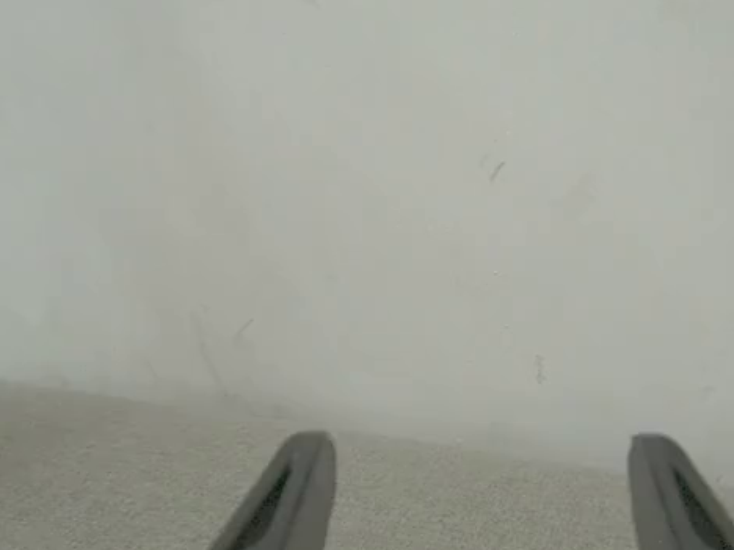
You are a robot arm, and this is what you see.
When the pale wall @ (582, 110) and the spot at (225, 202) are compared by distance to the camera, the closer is the pale wall @ (582, 110).
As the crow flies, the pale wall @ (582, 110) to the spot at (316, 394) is 296 millimetres.
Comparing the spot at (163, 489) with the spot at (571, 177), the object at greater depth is the spot at (571, 177).
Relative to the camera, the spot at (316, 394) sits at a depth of 600 millimetres.
